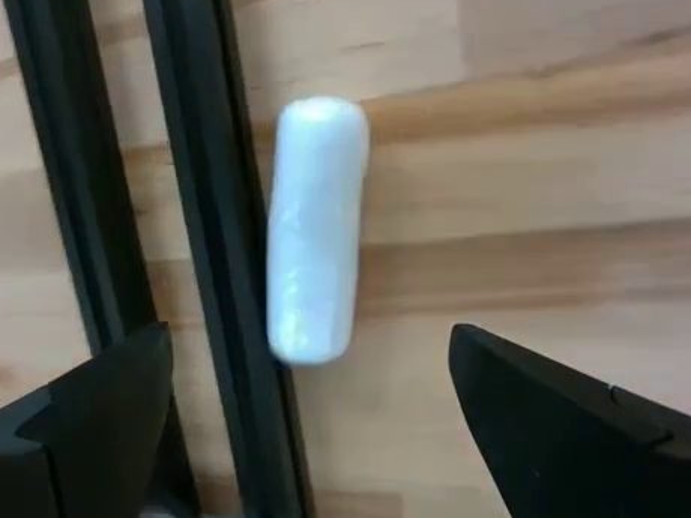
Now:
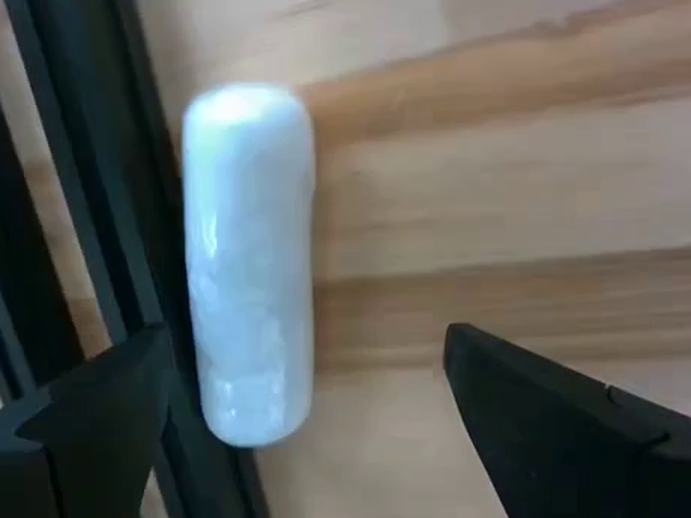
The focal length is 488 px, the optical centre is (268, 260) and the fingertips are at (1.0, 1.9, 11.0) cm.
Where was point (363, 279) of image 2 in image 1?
[396, 244]
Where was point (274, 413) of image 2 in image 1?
[323, 343]
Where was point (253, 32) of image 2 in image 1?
[326, 61]
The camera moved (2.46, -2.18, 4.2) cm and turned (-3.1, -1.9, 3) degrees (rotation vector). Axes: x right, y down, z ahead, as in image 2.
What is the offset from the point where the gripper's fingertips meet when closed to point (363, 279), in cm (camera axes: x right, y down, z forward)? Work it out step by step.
Match in image 1: (396, 244)
Lens distortion: small
With the camera's turn undone = (396, 244) rotated by (3.1, 1.9, -3) degrees = (412, 210)
Parallax in y = 210 − 279 = -69 px
Pixels from centre = 210 − 260 = -50 px
Depth = (focal length × move down − pixels from centre × move ahead) ÷ parallax = (488 × (-2.18) − (-50) × 4.2) ÷ (-69) = (-1063.84 − (-210)) ÷ (-69) = -853.84 ÷ (-69) = 12.4 cm
Right of the camera = (x − centre x) × depth ÷ focal length = (363 − 268) × 12.4 ÷ 488 = 2.4 cm
Down from the camera = (y − centre y) × depth ÷ focal length = (279 − 260) × 12.4 ÷ 488 = 0.5 cm
From the fingertips = (right, down, depth) − fingertips = (2.4, 0.5, 12.4) − (1.0, 1.9, 11.0) = (1.4, -1.4, 1.4) cm
Between the fingers? no
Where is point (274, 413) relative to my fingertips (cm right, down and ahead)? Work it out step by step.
Match in image 1: (323, 343)
Lens distortion: small
With the camera's turn undone = (323, 343) rotated by (3.1, 1.9, -3) degrees = (343, 313)
Parallax in y = 313 − 413 = -100 px
Pixels from centre = 313 − 260 = 53 px
Depth = (focal length × move down − pixels from centre × move ahead) ÷ parallax = (488 × (-2.18) − 53 × 4.2) ÷ (-100) = (-1063.84 − 222.6) ÷ (-100) = -1286.44 ÷ (-100) = 12.9 cm
Right of the camera = (x − centre x) × depth ÷ focal length = (274 − 268) × 12.9 ÷ 488 = 0.2 cm
Down from the camera = (y − centre y) × depth ÷ focal length = (413 − 260) × 12.9 ÷ 488 = 4.0 cm
From the fingertips = (right, down, depth) − fingertips = (0.2, 4.0, 12.9) − (1.0, 1.9, 11.0) = (-0.8, 2.1, 1.9) cm
Between the fingers? no
